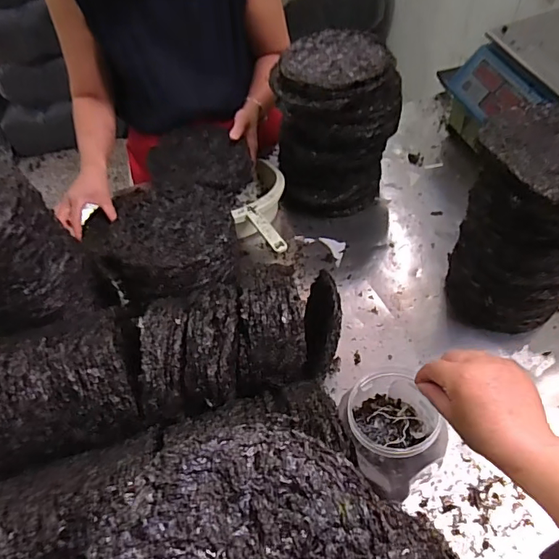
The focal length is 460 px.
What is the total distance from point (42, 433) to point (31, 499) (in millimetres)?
114

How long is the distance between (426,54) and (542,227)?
1.430m

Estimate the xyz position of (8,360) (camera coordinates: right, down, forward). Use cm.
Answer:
(-34.6, 11.2, 61.4)

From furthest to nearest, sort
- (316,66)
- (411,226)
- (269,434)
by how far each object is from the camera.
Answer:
(411,226) > (316,66) > (269,434)

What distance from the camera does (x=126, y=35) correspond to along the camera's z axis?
97.2cm

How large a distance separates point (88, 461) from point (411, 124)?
1.008m

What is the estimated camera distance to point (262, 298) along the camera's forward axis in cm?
64.2

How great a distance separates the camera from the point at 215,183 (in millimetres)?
909

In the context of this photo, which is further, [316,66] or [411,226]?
[411,226]

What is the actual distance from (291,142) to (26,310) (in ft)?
1.787

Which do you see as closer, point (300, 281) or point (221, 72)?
point (300, 281)

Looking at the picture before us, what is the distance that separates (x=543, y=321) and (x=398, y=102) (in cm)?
46.7

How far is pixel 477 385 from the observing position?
36.1 cm

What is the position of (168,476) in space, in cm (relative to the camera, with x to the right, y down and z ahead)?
(-7.0, 12.7, 28.3)

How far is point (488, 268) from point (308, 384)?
13.44 inches

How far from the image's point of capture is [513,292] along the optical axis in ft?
2.286

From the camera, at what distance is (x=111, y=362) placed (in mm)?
606

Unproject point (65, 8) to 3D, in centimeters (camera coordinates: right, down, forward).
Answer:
(-38.2, -47.5, 96.7)

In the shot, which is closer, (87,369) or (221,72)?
(87,369)

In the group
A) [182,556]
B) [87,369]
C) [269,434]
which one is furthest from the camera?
[87,369]

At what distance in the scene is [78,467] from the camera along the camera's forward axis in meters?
0.537

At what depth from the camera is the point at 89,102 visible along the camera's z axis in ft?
3.499

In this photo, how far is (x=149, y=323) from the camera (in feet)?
2.049
